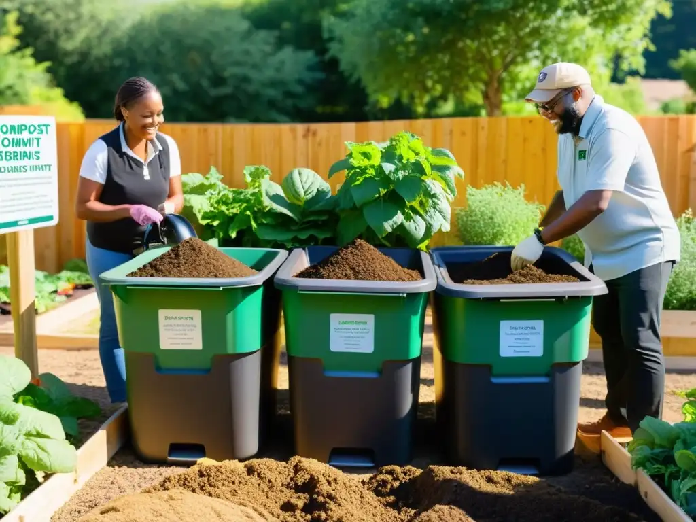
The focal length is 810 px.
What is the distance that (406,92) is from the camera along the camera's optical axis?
71.4 feet

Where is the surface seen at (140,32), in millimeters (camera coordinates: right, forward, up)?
(-8275, 32219, 9115)

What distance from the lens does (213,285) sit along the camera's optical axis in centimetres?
372

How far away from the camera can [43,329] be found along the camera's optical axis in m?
6.66

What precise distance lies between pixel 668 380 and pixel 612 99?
763 inches

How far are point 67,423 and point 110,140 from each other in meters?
1.50

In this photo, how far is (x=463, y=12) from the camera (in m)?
19.2

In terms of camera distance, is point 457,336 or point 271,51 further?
point 271,51

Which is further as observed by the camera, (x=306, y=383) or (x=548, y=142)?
(x=548, y=142)

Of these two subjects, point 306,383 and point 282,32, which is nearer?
point 306,383

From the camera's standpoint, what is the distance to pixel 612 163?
12.2 feet

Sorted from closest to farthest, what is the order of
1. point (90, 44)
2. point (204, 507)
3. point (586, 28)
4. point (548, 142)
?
1. point (204, 507)
2. point (548, 142)
3. point (586, 28)
4. point (90, 44)

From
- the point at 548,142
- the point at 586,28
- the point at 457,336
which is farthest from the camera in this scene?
the point at 586,28

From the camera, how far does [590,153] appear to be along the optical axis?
12.6 ft

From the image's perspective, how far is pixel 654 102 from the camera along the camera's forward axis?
38344 mm

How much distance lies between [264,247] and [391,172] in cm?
132

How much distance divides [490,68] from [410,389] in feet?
56.7

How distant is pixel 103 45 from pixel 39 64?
528cm

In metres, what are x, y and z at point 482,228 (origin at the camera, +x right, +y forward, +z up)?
(1.17, 7.02, 0.28)

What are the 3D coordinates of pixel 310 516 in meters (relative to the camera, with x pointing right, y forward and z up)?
(-0.15, 3.29, -1.04)

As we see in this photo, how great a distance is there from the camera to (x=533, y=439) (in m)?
3.87

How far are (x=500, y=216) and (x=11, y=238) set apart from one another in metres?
4.09

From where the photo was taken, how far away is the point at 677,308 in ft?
20.6
